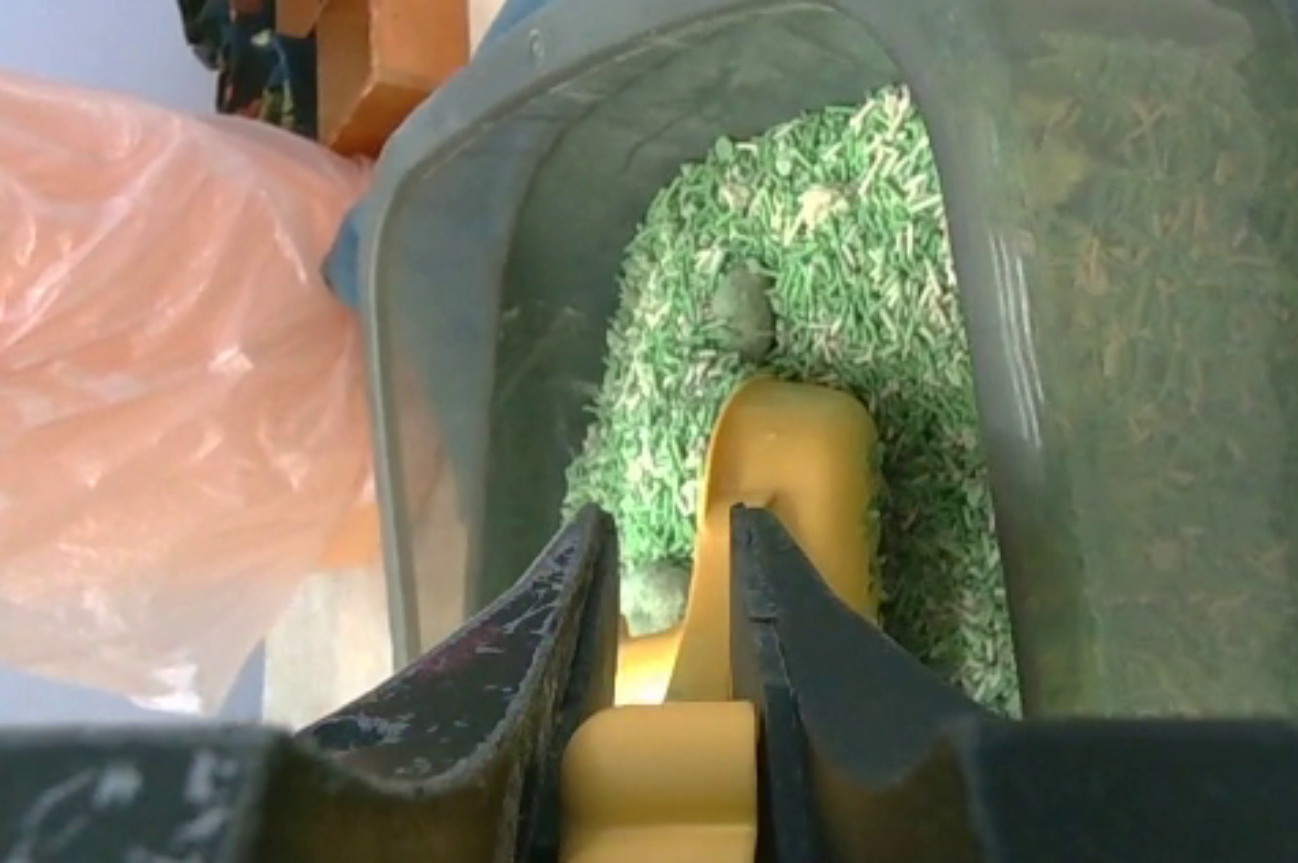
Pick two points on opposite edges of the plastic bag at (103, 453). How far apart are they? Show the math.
Real span: about 24.3 cm
Endpoints: (103, 94), (103, 686)
Span in pixels = 686 - 94 = 592 px
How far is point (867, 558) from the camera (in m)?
0.213
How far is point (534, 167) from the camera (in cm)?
30.4
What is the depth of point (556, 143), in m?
0.299
